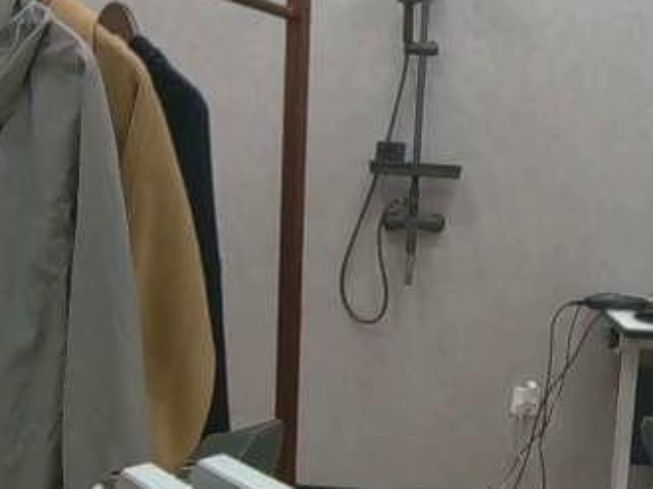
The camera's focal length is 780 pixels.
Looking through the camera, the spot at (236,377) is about 2.5 m away.
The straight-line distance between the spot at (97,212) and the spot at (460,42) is 1.7 m.
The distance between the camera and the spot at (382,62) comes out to 2.4 m.
